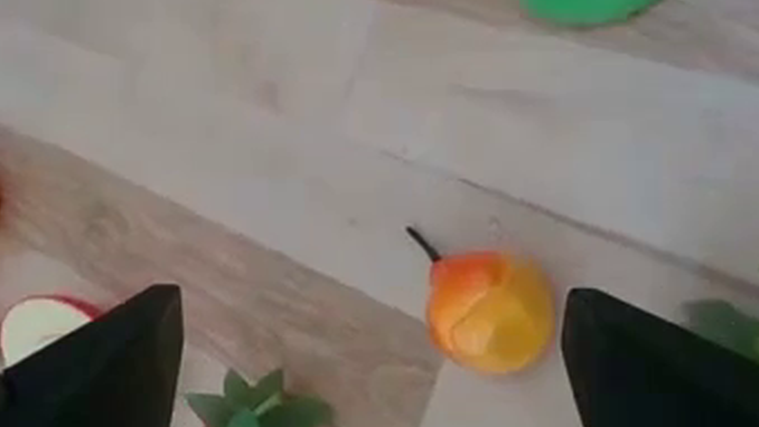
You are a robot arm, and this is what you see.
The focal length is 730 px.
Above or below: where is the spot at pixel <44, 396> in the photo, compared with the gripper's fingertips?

below

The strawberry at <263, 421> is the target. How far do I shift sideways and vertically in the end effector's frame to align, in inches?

0.9 inches to the left; 3.3 inches down

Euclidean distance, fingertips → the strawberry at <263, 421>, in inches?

4.7 inches

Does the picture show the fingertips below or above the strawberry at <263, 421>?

above

